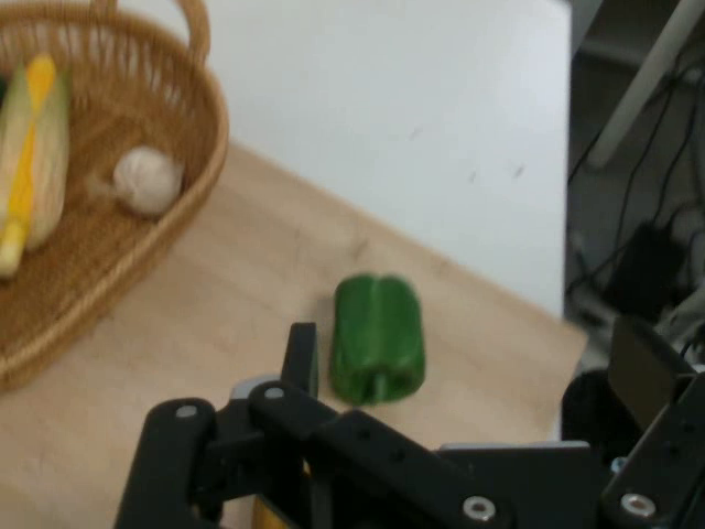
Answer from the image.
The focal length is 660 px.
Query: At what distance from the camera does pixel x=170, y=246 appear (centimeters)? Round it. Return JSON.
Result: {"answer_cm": 49}
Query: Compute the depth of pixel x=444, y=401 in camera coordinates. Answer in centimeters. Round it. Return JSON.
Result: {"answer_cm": 47}
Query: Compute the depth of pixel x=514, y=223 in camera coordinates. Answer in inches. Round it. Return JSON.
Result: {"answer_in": 23}
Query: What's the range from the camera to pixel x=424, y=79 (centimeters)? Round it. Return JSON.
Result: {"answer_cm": 67}
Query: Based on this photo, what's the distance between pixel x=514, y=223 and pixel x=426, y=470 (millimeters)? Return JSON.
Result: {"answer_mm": 499}
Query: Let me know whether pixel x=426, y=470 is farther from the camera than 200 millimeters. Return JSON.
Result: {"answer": false}
